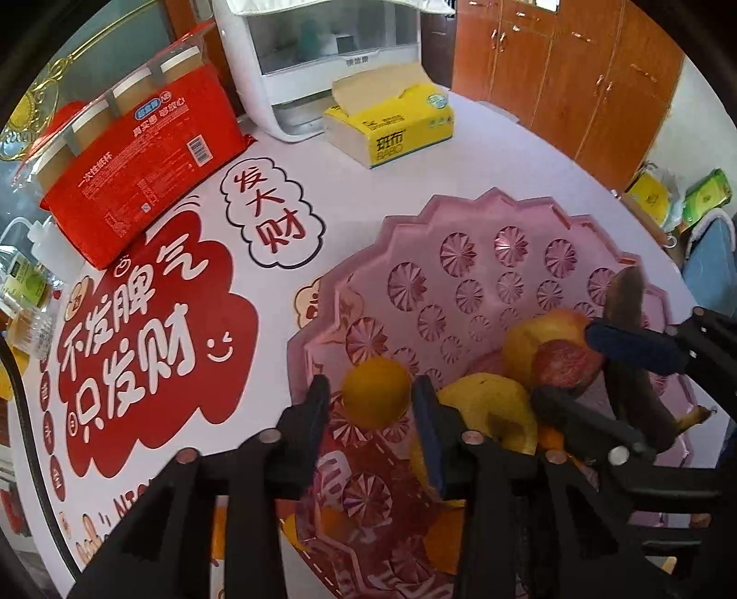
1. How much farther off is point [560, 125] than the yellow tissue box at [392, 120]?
roughly 31.3 in
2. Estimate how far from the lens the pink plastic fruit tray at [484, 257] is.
roughly 7.1 in
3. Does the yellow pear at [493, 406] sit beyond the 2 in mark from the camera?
yes
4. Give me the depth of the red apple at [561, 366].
roughly 4.7 in
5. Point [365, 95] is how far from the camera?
roughly 9.7 in
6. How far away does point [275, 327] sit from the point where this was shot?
roughly 8.3 in
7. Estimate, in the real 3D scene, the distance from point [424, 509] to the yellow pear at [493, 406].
roughly 2.7 in
